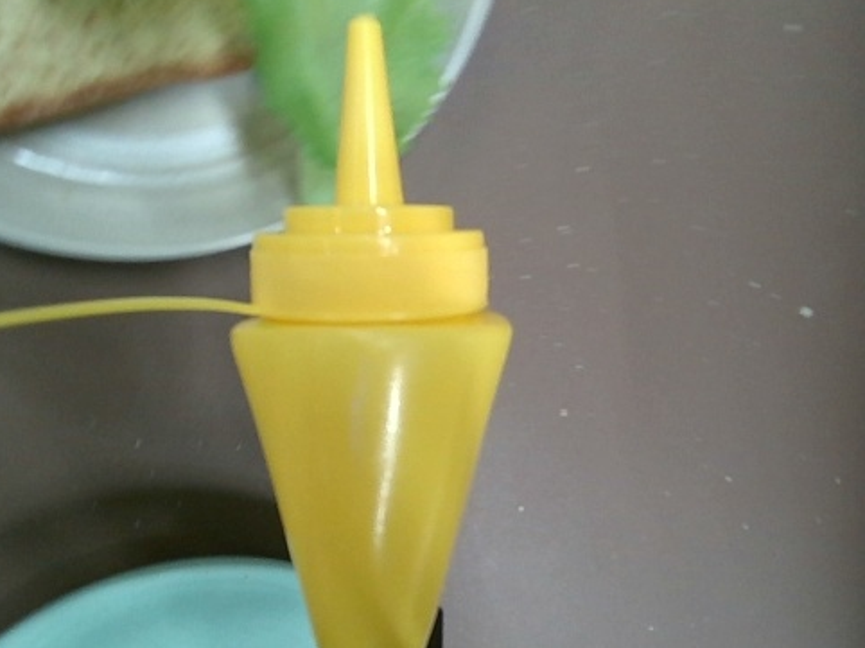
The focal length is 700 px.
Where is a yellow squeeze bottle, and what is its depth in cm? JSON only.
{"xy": [372, 356], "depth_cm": 9.5}
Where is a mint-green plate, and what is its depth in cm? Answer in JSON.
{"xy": [212, 627], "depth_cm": 26.0}
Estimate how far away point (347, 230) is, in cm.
9.9
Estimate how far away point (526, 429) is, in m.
0.288
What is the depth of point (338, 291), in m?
0.097
